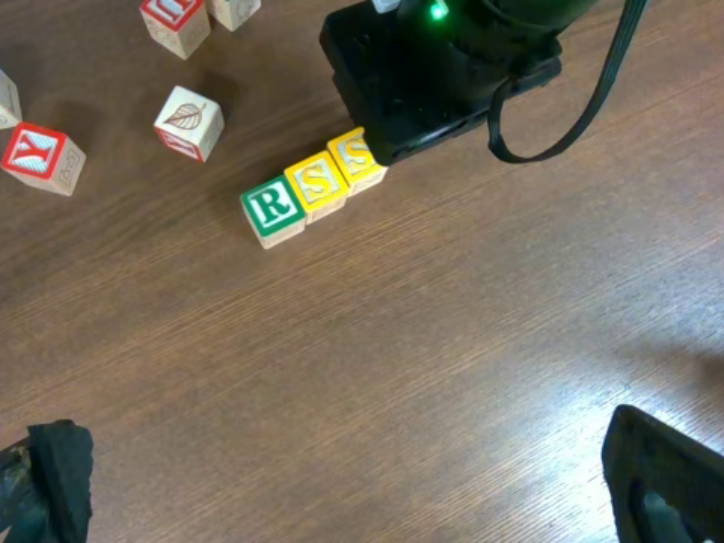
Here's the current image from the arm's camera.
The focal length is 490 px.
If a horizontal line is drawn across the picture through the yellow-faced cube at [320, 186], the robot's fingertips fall below it.
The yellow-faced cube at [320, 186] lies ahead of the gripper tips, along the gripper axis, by 9 in.
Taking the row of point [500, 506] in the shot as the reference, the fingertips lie above it.
